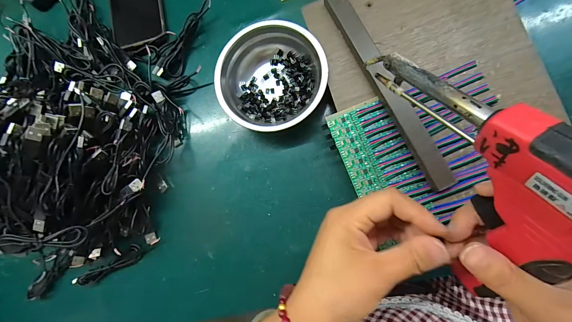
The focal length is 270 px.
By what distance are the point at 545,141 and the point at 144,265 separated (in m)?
0.401

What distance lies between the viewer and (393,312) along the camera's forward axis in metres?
0.332

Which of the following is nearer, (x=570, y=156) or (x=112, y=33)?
(x=570, y=156)

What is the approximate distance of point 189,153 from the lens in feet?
1.196

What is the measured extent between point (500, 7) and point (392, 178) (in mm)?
207

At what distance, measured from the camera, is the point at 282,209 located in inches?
12.74

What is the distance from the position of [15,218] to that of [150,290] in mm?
162

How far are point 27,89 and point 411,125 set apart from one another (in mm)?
447

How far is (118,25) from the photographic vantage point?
379 mm

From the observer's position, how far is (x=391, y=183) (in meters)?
0.277

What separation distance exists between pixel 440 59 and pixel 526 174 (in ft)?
0.608

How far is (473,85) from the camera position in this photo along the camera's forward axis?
0.905 feet

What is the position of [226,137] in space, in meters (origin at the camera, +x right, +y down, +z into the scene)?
(-0.078, -0.030, 0.345)

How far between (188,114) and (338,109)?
8.25 inches

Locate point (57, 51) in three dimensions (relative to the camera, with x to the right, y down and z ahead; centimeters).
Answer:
(-30.4, -14.6, 35.5)

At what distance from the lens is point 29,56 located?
0.367 m

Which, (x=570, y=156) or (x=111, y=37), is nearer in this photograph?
(x=570, y=156)

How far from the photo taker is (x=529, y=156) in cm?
13.2

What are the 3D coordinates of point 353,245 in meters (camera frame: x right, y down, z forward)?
(0.047, 0.058, 0.184)

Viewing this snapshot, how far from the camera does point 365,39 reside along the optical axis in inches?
10.98

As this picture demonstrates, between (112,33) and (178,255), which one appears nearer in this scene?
(178,255)

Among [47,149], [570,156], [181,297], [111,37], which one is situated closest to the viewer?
[570,156]

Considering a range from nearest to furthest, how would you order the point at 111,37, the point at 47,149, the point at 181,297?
the point at 47,149 → the point at 181,297 → the point at 111,37
